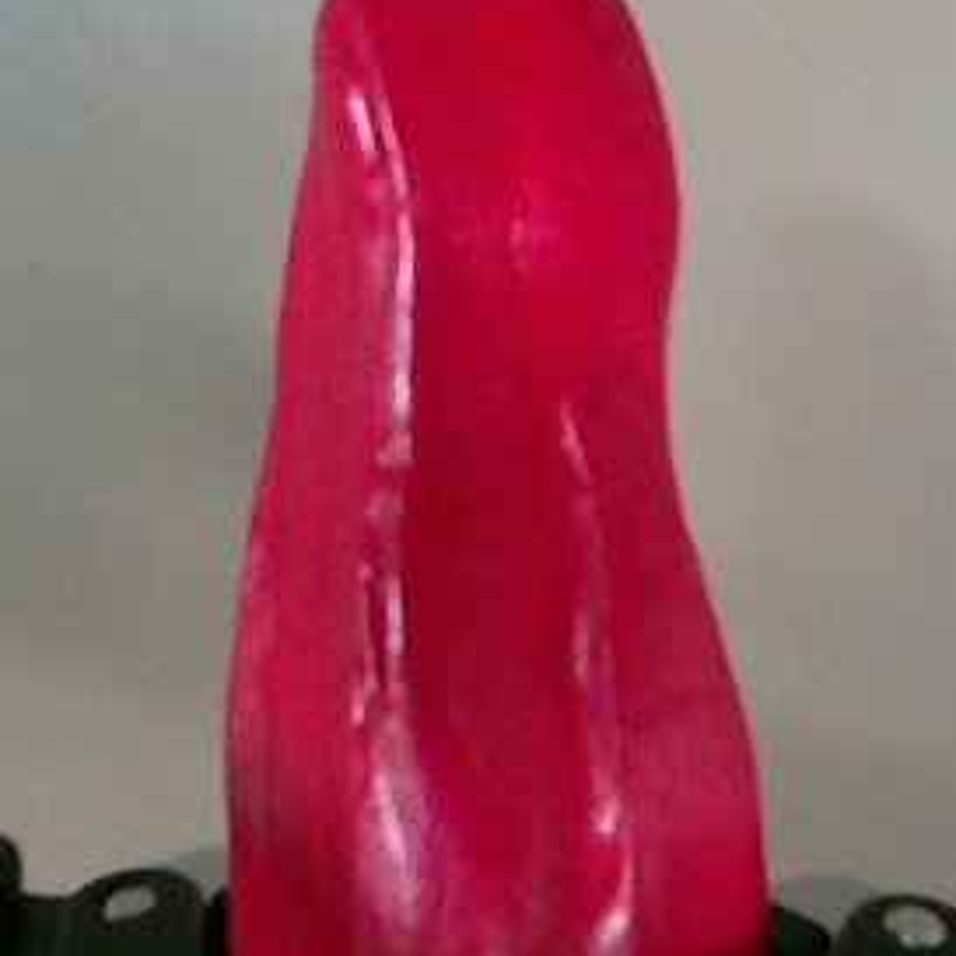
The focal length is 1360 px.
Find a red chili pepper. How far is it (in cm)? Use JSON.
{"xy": [499, 870], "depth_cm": 10.0}
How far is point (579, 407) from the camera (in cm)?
10.7
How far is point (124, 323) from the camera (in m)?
0.261
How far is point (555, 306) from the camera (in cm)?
10.6
